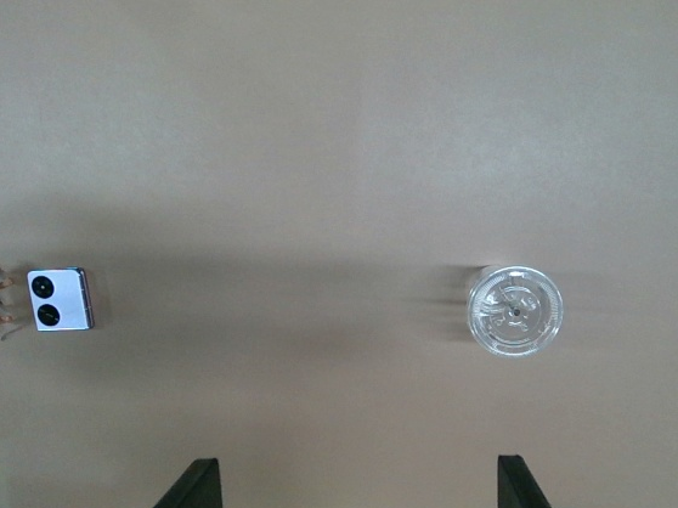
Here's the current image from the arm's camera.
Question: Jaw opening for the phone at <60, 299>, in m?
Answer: 0.079 m

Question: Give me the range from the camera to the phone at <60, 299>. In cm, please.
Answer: 64.1 cm

